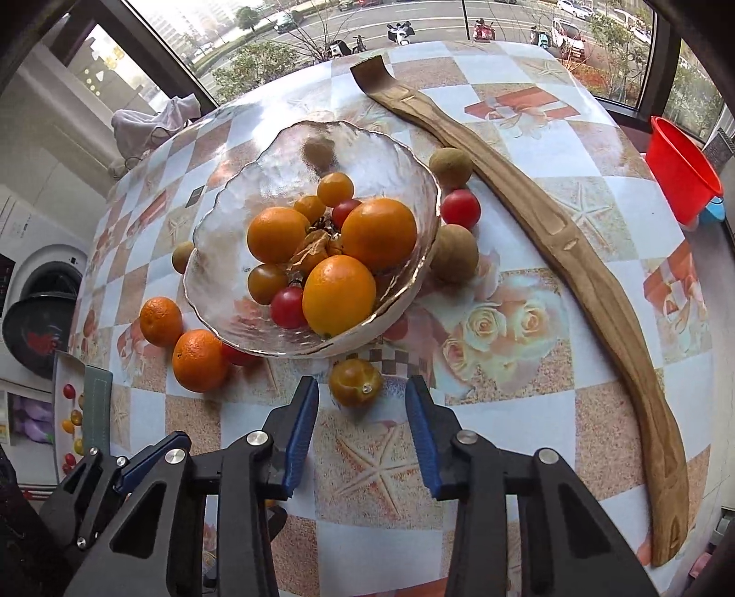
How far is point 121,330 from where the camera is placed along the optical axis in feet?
0.72

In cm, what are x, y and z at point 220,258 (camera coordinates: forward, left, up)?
(14.6, 8.0, 3.2)

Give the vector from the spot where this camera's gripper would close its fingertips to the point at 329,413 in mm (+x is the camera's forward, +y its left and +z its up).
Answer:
(7, 17, -14)

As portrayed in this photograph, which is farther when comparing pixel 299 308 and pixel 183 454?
pixel 299 308

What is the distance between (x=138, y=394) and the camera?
186 mm

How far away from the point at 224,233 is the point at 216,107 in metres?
1.07

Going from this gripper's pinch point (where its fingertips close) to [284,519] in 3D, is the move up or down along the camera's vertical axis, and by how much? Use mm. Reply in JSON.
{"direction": "down", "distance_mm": 64}

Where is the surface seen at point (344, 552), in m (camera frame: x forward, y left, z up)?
(0.110, 0.008, -0.126)

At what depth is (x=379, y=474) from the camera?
120 millimetres

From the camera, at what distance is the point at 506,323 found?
0.12 meters

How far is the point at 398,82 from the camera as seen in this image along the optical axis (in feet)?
0.63

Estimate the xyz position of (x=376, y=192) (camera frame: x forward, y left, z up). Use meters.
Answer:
(0.151, -0.009, 0.069)

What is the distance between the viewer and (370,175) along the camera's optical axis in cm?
15.1

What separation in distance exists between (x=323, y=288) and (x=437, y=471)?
0.08 metres

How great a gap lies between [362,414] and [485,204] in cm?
13.3

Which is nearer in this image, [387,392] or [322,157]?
[387,392]

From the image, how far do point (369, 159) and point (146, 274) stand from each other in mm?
246

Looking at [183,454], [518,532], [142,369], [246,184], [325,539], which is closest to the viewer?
[183,454]

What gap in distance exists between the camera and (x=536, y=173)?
137mm

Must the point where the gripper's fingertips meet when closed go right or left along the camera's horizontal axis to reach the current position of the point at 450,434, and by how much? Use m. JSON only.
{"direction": "right", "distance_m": 0.027}

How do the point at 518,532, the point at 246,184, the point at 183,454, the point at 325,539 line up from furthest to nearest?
the point at 246,184, the point at 325,539, the point at 518,532, the point at 183,454

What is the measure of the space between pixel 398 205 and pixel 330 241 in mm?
39

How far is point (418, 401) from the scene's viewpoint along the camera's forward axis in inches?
3.84

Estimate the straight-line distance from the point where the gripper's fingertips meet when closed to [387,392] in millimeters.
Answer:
12

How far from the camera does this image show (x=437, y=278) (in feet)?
0.46

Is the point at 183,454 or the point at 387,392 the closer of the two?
the point at 183,454

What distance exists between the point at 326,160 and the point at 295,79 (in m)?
0.21
